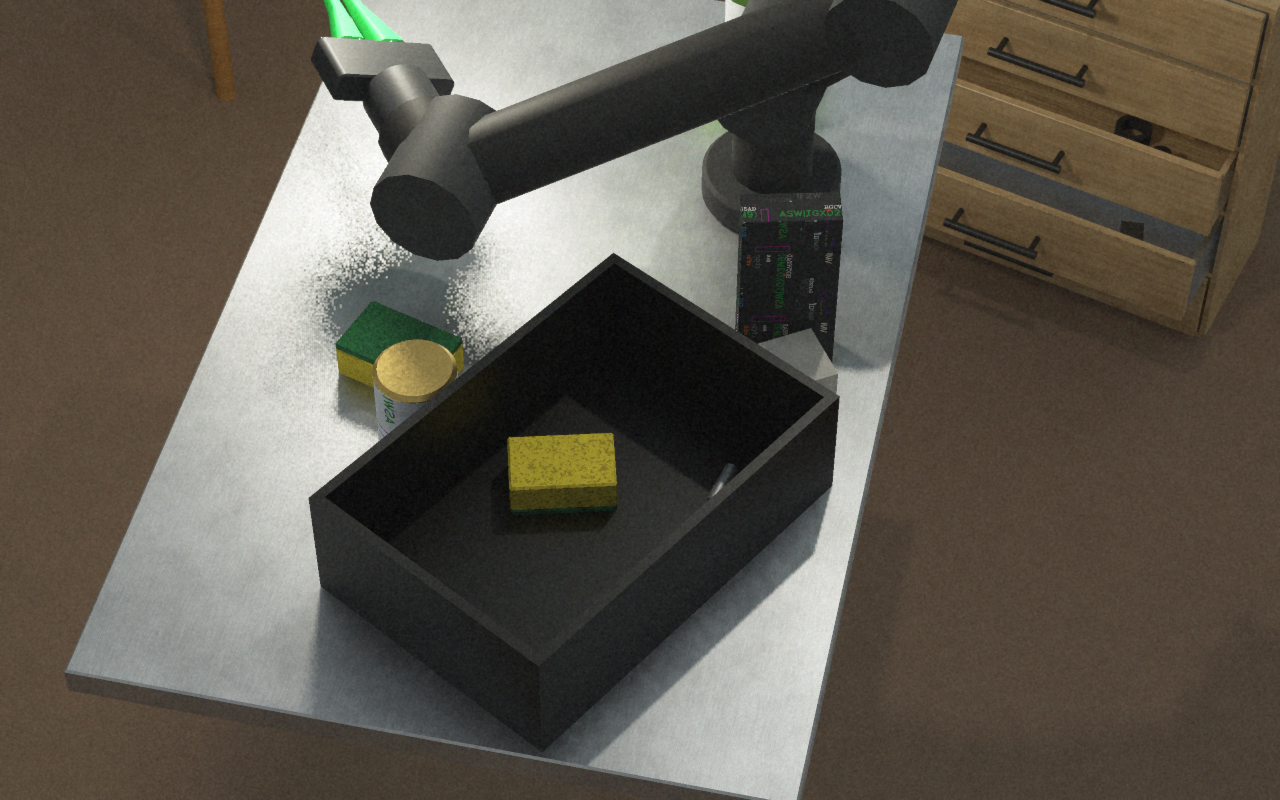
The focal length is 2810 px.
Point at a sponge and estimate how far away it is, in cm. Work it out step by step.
Location: (562, 474)
Edges: (509, 476), (615, 471)
Span in pixels = sqrt((615 - 509)^2 + (476 - 471)^2) = 106 px
Actual span: about 9.3 cm
Depth = focal length * actual span / span in pixels = 2810 * 9.3 / 106 = 246.5 cm
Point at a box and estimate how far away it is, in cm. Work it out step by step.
Location: (789, 265)
Edges: (737, 273), (838, 277)
Span in pixels = sqrt((838 - 737)^2 + (277 - 273)^2) = 101 px
Actual span: about 9.0 cm
Depth = focal length * actual span / span in pixels = 2810 * 9.0 / 101 = 250.4 cm
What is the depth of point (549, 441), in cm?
248.1
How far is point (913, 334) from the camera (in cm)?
373.6
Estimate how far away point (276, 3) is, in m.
4.177
